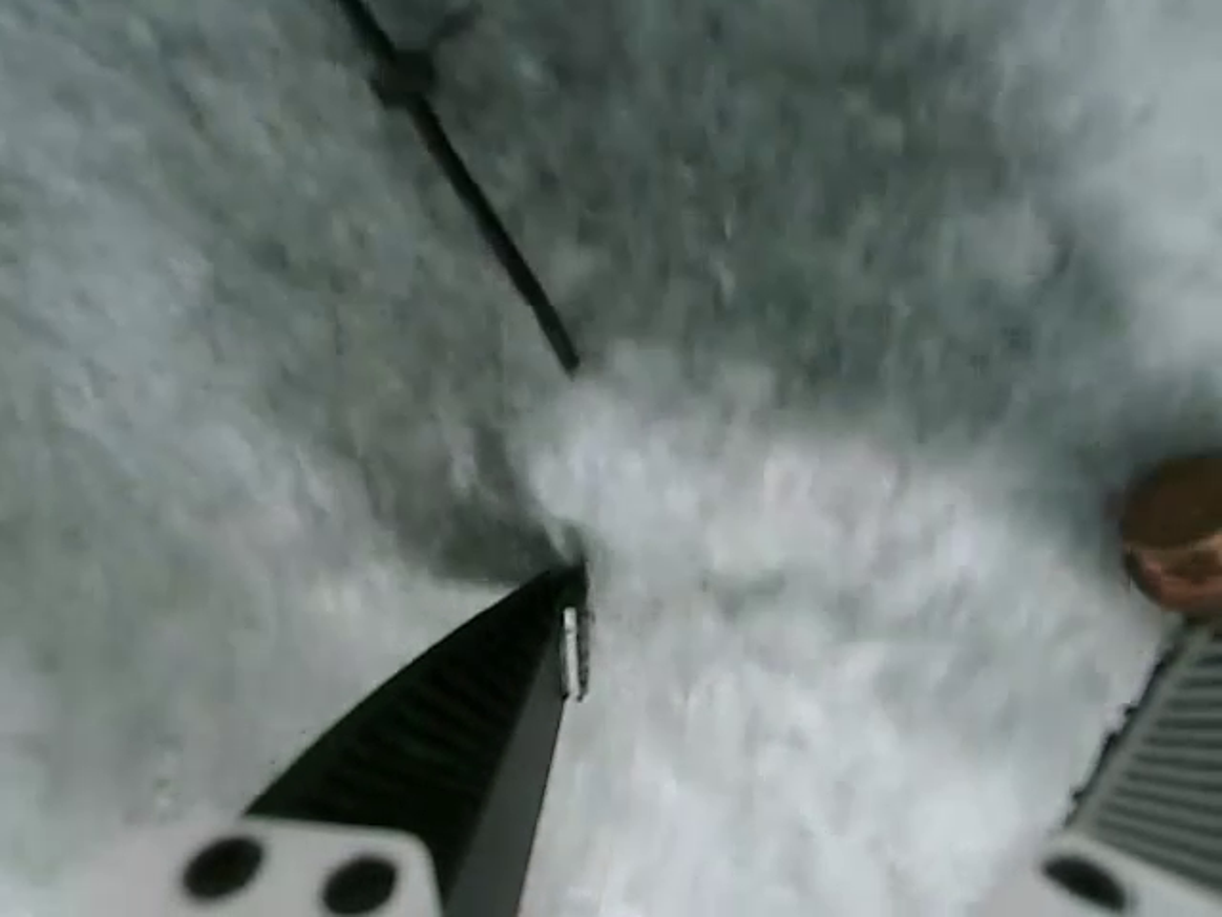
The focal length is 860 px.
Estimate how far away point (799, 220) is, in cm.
10.6
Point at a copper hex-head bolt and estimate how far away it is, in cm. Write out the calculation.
Position in the image: (1173, 507)
Edge pixels: (1171, 461), (1171, 608)
Size in pixels = 608 - 461 = 147 px
Real size ≈ 2.0 cm
Depth = focal length × real size / size in pixels = 860 × 2.0 / 147 = 11.7 cm
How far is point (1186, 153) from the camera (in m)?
0.100
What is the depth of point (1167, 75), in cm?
9.6
